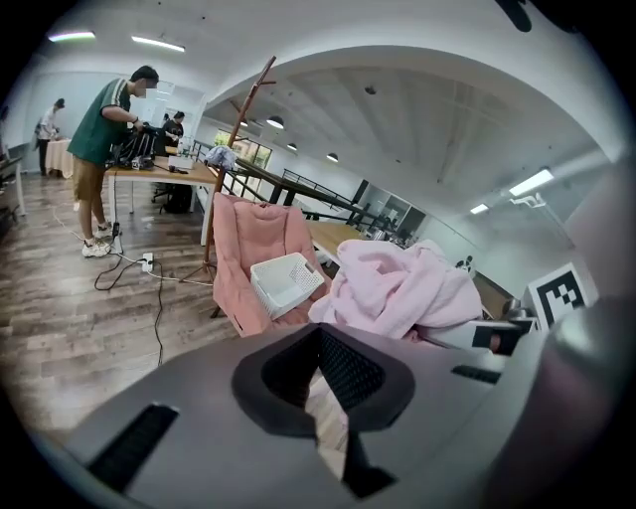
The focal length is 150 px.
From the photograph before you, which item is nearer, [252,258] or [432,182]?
[252,258]

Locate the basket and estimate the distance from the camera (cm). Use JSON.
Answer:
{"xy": [286, 283], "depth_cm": 91.3}

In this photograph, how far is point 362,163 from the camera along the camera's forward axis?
5.400 m

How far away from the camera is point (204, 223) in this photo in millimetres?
1307

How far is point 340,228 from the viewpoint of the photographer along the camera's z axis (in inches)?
66.16

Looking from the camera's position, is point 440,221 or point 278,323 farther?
point 440,221

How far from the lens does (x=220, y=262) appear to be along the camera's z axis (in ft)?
1.834

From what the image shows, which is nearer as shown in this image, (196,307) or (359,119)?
(196,307)

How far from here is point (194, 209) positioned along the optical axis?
1884mm

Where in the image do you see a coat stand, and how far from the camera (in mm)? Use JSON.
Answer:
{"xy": [237, 126], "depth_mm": 625}

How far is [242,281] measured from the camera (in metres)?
0.568

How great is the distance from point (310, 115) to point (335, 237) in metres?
5.096

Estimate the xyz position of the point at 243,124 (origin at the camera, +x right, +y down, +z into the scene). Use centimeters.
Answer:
(-257.3, -444.7, 391.9)

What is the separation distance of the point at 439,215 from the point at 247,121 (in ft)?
25.928

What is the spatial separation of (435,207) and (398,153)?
2.545 metres

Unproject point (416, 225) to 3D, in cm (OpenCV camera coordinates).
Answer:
(416.3, -119.6, 564.7)

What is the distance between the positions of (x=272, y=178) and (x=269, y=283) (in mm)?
780

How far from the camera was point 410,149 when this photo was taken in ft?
12.421

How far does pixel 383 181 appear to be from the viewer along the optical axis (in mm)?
5413
